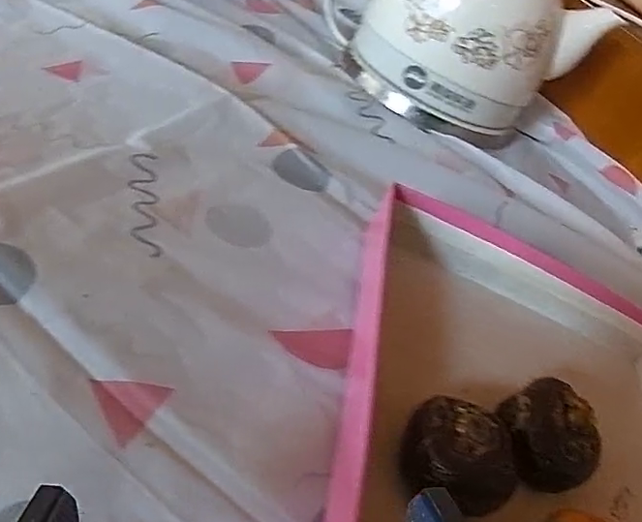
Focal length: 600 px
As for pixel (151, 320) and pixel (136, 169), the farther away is pixel (136, 169).
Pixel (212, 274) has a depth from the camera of 22.7 cm.
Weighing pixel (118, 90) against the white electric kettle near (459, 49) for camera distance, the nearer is pixel (118, 90).
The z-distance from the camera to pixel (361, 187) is 31.7 cm.
